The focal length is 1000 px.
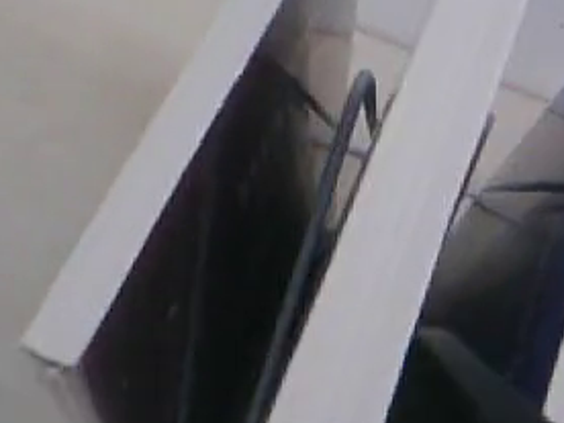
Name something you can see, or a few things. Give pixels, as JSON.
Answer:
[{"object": "black book", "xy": [211, 217]}]

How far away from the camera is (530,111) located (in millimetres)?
445

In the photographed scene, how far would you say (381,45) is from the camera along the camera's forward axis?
0.46 meters

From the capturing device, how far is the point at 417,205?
0.14 metres

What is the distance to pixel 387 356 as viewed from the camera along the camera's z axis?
0.429 ft

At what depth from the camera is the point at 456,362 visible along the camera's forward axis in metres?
0.11

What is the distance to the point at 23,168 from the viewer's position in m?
0.41

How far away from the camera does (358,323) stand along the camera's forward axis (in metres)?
0.13

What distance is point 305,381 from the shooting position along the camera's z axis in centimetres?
12.9
